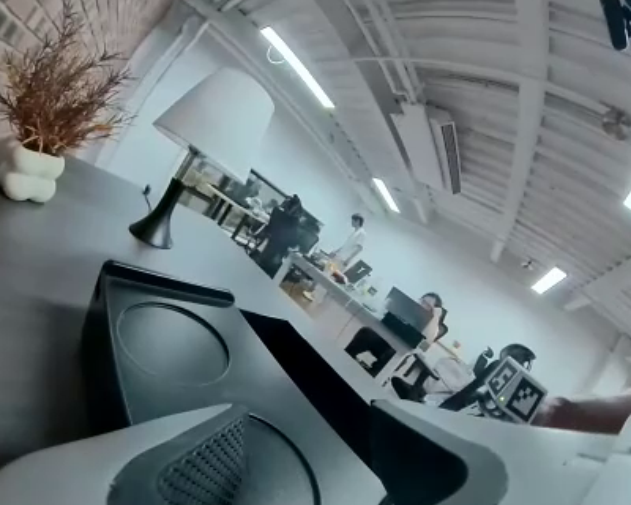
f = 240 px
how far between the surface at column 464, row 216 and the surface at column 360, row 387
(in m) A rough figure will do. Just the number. 4.67
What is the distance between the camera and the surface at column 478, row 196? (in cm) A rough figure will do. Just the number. 329
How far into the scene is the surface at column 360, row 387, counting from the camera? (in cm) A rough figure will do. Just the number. 43
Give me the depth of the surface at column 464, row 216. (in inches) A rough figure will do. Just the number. 162
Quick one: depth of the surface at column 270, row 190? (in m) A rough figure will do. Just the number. 3.98
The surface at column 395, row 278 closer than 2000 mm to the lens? nope
